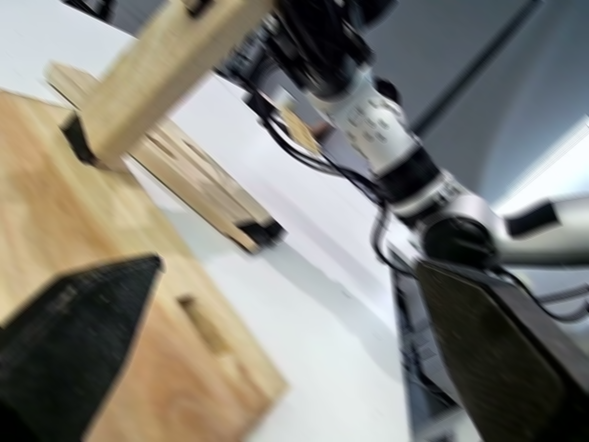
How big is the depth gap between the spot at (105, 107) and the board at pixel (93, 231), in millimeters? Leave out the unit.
26
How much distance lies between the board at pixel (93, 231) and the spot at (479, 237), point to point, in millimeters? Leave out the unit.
309
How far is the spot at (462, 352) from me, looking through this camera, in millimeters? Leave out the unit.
70
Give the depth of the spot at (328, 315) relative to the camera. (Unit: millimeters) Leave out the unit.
284
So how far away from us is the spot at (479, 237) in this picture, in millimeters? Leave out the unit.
268
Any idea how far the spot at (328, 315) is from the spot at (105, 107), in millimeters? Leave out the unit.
247
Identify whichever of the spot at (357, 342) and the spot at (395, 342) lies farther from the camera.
spot at (395, 342)
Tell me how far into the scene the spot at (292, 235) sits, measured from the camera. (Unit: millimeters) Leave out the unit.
366
